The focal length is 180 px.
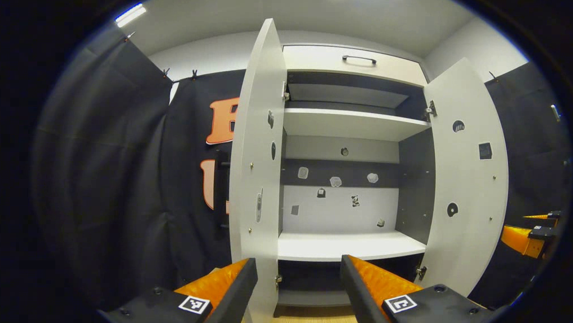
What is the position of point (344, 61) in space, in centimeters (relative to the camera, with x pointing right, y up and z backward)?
(19.7, 41.2, -53.4)

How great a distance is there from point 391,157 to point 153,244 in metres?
1.340

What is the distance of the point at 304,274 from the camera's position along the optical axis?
59.0 centimetres

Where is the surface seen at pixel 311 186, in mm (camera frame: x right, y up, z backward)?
(107, -121, -756)

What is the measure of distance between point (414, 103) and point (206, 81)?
1.256 meters

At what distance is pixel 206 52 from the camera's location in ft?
3.936

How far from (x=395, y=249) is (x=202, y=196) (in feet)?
3.207

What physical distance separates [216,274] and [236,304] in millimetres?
36

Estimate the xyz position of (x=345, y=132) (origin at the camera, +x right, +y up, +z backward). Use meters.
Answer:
(0.241, 0.137, -0.710)

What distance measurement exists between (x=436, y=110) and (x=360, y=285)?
0.623 m

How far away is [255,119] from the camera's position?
27.3cm

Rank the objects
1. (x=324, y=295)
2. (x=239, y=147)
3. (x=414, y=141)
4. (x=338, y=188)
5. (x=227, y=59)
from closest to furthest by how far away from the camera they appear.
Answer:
(x=239, y=147) → (x=324, y=295) → (x=414, y=141) → (x=338, y=188) → (x=227, y=59)

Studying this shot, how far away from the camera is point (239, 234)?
0.672 feet

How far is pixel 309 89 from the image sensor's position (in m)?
0.704

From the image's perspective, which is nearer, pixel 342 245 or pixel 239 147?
pixel 239 147

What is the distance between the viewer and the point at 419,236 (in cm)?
45.2

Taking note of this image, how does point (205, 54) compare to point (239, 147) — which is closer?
point (239, 147)

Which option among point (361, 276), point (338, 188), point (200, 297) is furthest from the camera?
point (338, 188)

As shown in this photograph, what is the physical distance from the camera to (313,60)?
550 mm

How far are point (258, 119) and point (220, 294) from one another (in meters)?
0.272

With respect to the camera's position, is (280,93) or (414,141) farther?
(414,141)

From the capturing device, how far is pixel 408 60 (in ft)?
1.584

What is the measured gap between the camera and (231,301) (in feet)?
0.244
